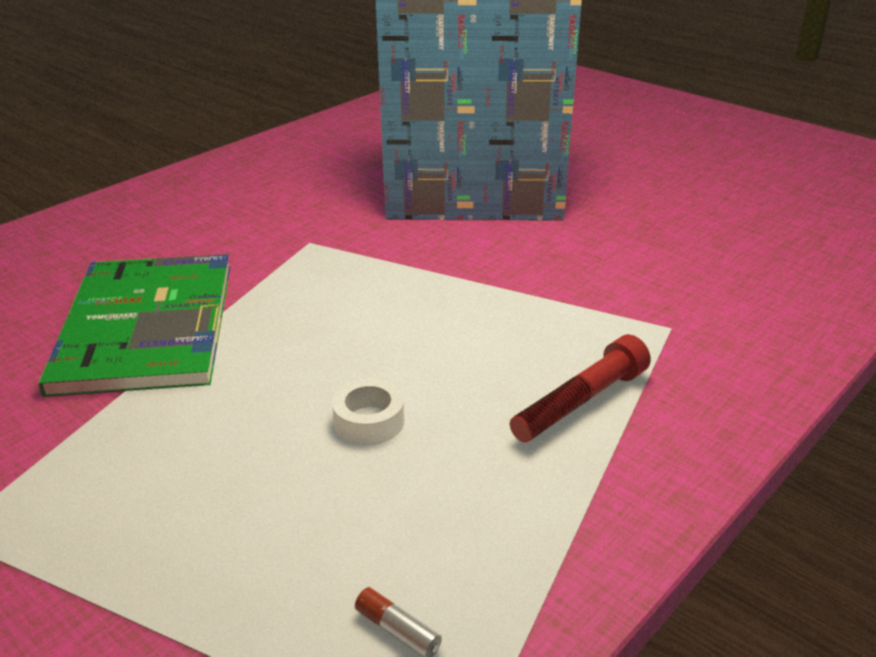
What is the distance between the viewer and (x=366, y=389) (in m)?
0.63

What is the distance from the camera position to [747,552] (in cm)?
132.5

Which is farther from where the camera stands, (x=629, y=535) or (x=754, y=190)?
(x=754, y=190)

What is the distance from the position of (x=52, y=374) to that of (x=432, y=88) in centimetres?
40.2

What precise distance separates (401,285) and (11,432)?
1.066ft

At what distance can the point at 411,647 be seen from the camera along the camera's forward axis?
461 millimetres

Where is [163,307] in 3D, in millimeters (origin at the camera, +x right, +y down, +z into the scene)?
(-222, -17, 722)

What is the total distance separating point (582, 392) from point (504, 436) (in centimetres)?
6.2

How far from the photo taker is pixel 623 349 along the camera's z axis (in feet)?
2.11

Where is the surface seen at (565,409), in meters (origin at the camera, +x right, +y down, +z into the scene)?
(0.086, 0.055, 0.604)

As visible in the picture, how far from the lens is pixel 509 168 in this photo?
84.5 centimetres

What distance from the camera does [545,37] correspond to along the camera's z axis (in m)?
0.78

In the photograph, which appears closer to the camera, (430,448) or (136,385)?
(430,448)

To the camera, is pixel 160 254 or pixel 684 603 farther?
pixel 684 603

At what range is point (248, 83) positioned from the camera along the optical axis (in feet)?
10.16

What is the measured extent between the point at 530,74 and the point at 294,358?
333 mm

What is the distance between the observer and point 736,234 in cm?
84.9
